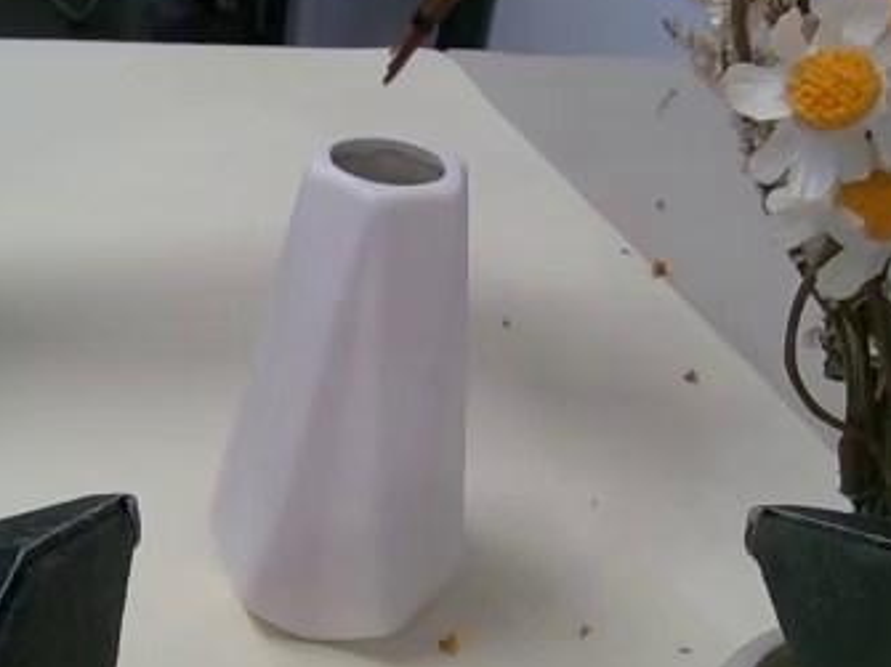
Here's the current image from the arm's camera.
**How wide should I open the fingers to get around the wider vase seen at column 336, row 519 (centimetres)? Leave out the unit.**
6.3

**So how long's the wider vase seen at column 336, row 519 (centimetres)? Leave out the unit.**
14.6

